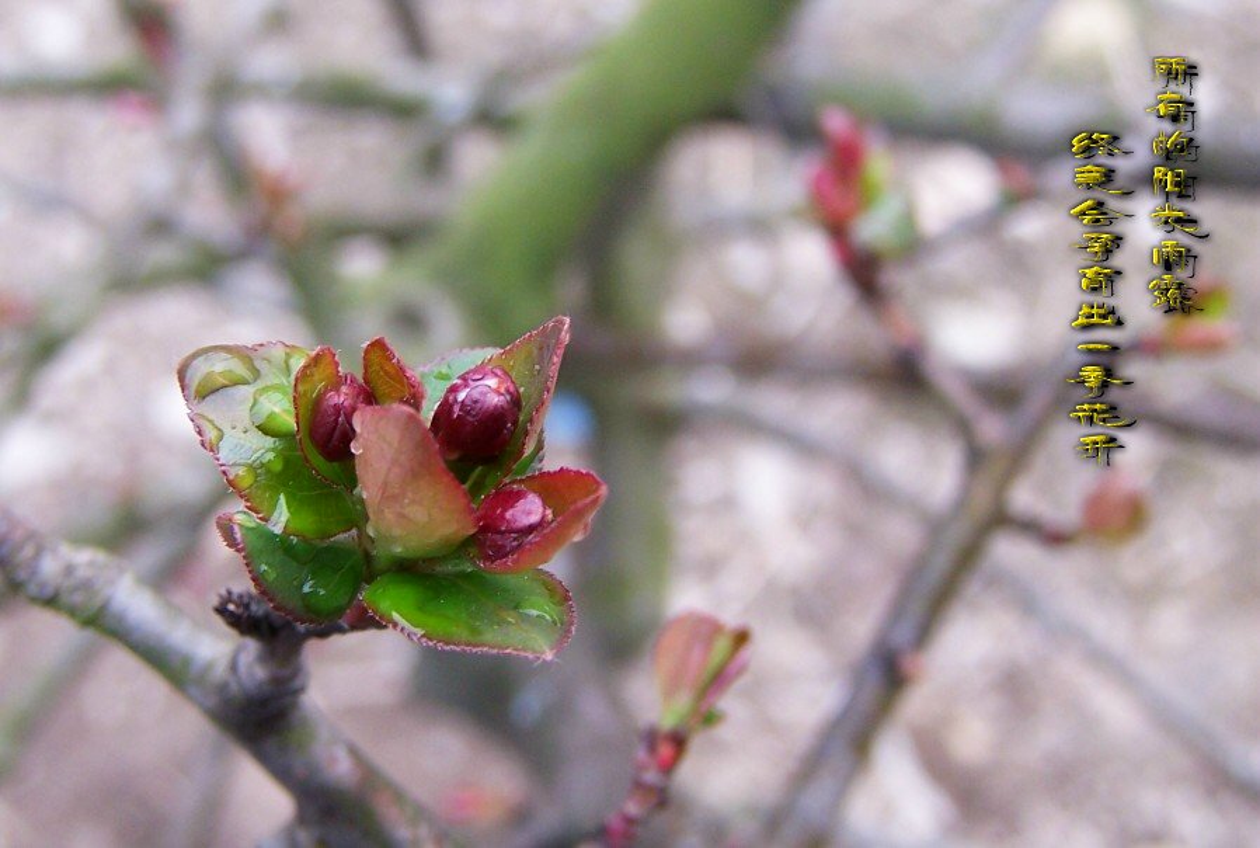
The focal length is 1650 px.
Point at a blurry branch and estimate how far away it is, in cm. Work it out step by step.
Position in the image: (928, 360)
Opposite edges: (855, 267), (994, 442)
Apparent size = sqrt((994 - 855)^2 + (442 - 267)^2) = 223 px
Real size ≈ 3.7 cm
Depth = focal length * real size / apparent size = 1650 * 3.7 / 223 = 27.4 cm
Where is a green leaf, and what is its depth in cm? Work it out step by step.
Position in the image: (476, 611)
Opposite edges: (364, 600), (574, 619)
Apparent size = sqrt((574 - 364)^2 + (619 - 600)^2) = 211 px
Real size ≈ 1.8 cm
Depth = focal length * real size / apparent size = 1650 * 1.8 / 211 = 14.1 cm
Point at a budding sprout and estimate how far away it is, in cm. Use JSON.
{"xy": [477, 414], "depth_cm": 14.2}
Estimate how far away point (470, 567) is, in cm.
14.8
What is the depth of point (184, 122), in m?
0.370
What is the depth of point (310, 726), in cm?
16.1
